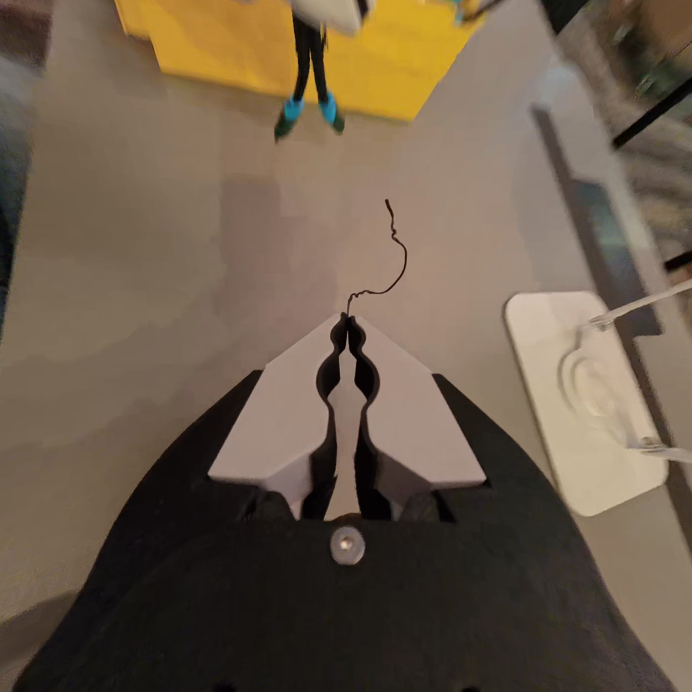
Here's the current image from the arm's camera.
Going straight from the spot at pixel (73, 630) to the yellow bin @ (243, 48) covers 36.8 centimetres.
Going straight from the spot at pixel (582, 10) to the spot at pixel (101, 229) covers 442.7 centimetres.
Going straight from the spot at pixel (483, 196) to the spot at pixel (42, 348) covers 44.2 centimetres.
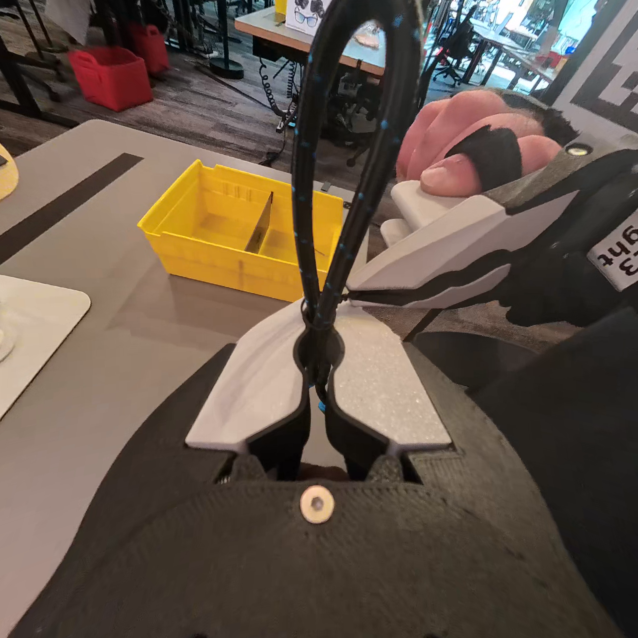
Going straight from the spot at pixel (148, 413) to the spot at pixel (268, 70) covers 447.9 centimetres.
Going straight from the spot at pixel (301, 394) to the spot at pixel (40, 11) covers 532.4 centimetres.
Going straight from the spot at pixel (231, 209) to the spot at pixel (157, 57) covers 331.4 centimetres.
